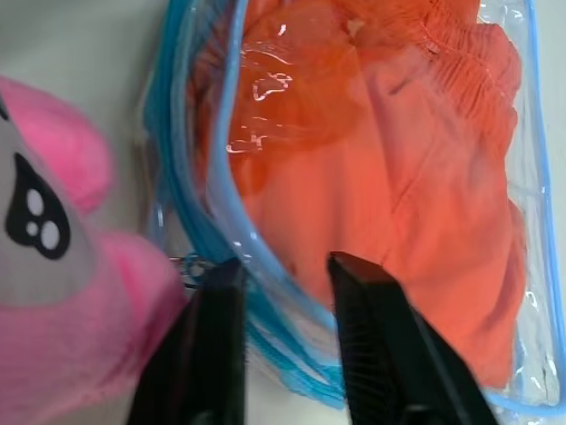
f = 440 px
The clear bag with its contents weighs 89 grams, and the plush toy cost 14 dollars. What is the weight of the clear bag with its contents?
The clear bag with its contents weighs 89 grams.
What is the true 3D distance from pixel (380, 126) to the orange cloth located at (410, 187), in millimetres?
22
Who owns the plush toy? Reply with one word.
Unknown
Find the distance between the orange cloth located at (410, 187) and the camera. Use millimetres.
141
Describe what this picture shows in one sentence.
A black gripper is positioned over a clear plastic bag with blue edges that holds folded orange fabric, with a pink and grey plush toy to the left.
